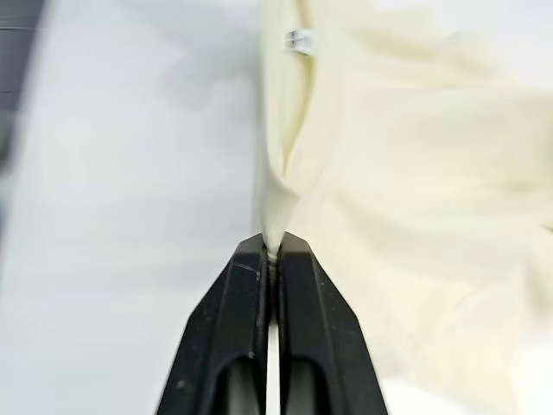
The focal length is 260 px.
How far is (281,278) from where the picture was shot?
0.068 meters

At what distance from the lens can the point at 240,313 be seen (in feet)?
0.196

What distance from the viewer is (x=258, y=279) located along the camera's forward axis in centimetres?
6.7

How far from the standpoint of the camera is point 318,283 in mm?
66

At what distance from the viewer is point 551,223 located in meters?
0.206

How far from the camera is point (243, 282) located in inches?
2.59

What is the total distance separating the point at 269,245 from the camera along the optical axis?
0.260 feet

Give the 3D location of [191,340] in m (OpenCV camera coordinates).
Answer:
(-0.019, 0.026, 0.058)

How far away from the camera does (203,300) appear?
0.063 metres

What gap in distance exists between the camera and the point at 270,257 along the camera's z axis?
0.078 meters
